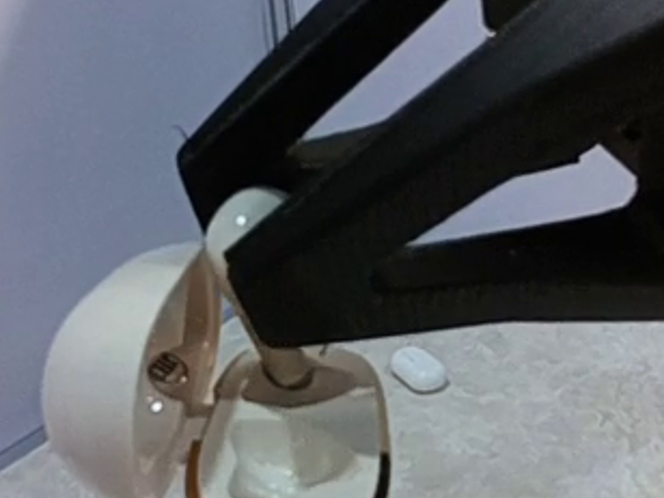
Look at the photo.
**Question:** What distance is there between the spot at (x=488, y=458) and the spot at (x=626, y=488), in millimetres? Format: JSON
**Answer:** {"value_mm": 119}

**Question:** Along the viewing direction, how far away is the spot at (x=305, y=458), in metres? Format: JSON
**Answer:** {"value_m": 0.081}

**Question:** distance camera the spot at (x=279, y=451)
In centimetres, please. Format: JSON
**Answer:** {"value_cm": 8.1}

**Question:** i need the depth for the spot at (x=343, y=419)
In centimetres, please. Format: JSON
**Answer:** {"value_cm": 8.7}

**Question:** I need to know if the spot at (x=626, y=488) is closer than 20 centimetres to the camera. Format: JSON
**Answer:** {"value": false}

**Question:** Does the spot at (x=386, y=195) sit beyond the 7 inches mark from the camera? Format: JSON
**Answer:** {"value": false}

